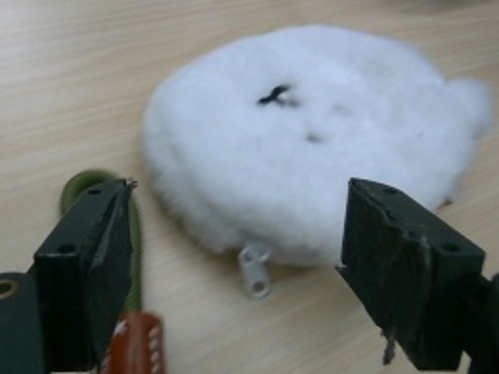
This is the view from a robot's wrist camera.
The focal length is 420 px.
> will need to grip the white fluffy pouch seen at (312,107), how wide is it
0.133 m.
